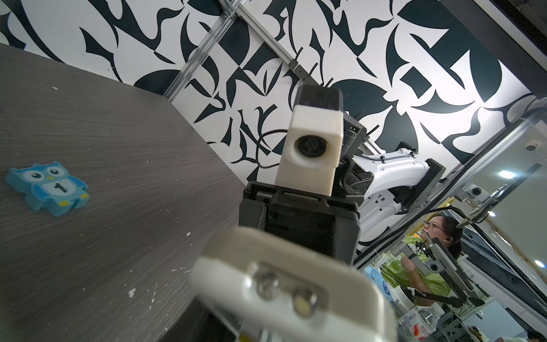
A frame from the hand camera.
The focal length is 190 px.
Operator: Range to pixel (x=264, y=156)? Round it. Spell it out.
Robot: eighty centimetres
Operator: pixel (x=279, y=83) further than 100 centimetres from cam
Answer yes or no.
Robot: no
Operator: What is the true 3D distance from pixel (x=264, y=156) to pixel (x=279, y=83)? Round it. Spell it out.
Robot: twenty-eight centimetres
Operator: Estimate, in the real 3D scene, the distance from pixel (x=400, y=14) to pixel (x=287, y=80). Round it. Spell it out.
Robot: forty-five centimetres
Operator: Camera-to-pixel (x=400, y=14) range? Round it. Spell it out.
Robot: sixty-eight centimetres
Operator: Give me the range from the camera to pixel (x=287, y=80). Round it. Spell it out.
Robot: seventy-six centimetres
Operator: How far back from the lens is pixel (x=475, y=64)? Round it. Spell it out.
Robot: sixty-five centimetres
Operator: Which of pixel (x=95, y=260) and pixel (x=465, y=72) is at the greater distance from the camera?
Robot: pixel (x=465, y=72)
